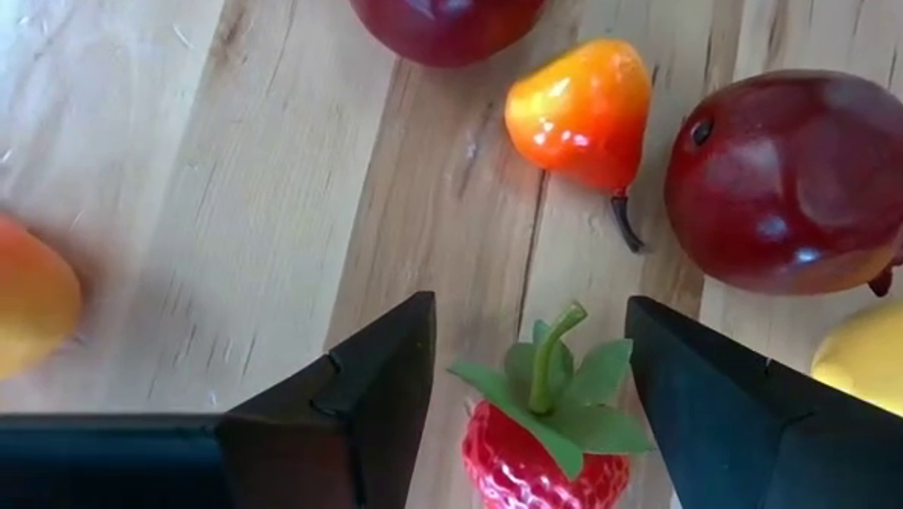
Q: How would the gripper need to translate, in its own coordinates, for its tips to touch the small orange pear-shaped fruit near (585, 111) (cm)?
A: Right by 0.9 centimeters; up by 4.6 centimeters; forward by 0.4 centimeters
Q: please estimate depth for the strawberry near (544, 427)
Give it in cm.
A: Approximately 8.8 centimeters
Q: how much do we translate the arm in the plane normal to the approach direction to target the dark red fruit near (797, 178)
Give it in cm.
A: Right by 4.4 centimeters; up by 3.6 centimeters
Q: right shift needed to reach the yellow lemon near (900, 360)?
A: Yes
